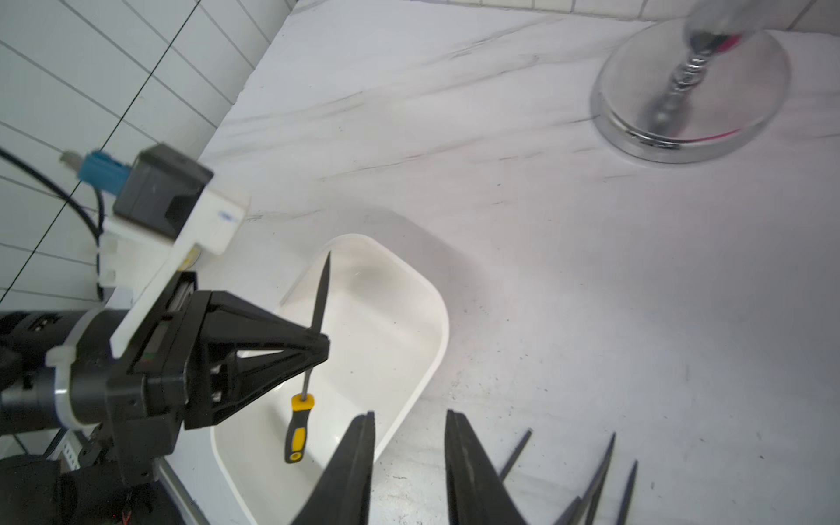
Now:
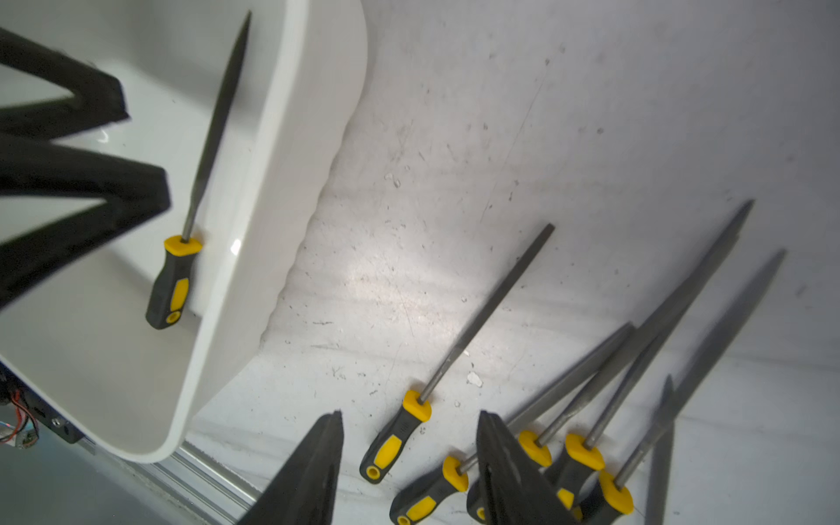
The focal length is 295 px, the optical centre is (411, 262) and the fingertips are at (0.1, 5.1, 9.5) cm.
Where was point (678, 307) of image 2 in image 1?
[598, 488]
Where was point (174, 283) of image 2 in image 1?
[294, 430]
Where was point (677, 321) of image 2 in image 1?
[598, 497]
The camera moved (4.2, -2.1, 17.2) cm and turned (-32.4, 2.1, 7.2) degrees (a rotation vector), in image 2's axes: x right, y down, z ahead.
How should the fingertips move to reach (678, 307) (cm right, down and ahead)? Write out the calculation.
In image 1: (598, 488)
Lens distortion: small
With the camera's turn undone = (598, 488) rotated by (32.4, -2.1, -7.2) degrees = (562, 268)
Parallax in x = 562 - 678 = -116 px
Pixels from centre = 562 - 411 = 151 px
Depth = (focal length × move right - pixels from centre × move ahead) / parallax = (295 × 4.2 - 151 × 17.2) / (-116) = (1239 - 2597.2) / (-116) = -1358.2 / (-116) = 11.7 cm
Right of the camera = (x - centre x) × depth / focal length = (678 - 411) × 11.7 / 295 = 10.6 cm
Down from the camera = (y - centre y) × depth / focal length = (307 - 262) × 11.7 / 295 = 1.8 cm
Offset = (right, down, depth) - fingertips = (10.6, 1.8, 11.7) - (0.1, 5.1, 9.5) = (10.5, -3.3, 2.2) cm
Between the fingers? no
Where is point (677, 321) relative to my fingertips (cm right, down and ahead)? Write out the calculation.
In image 1: (598, 497)
Lens distortion: small
With the camera's turn undone = (598, 497) rotated by (32.4, -2.1, -7.2) degrees = (561, 274)
Parallax in x = 561 - 677 = -116 px
Pixels from centre = 561 - 411 = 150 px
Depth = (focal length × move right - pixels from centre × move ahead) / parallax = (295 × 4.2 - 150 × 17.2) / (-116) = (1239 - 2580) / (-116) = -1341 / (-116) = 11.6 cm
Right of the camera = (x - centre x) × depth / focal length = (677 - 411) × 11.6 / 295 = 10.5 cm
Down from the camera = (y - centre y) × depth / focal length = (321 - 262) × 11.6 / 295 = 2.3 cm
Offset = (right, down, depth) - fingertips = (10.5, 2.3, 11.6) - (0.1, 5.1, 9.5) = (10.4, -2.8, 2.1) cm
Between the fingers? no
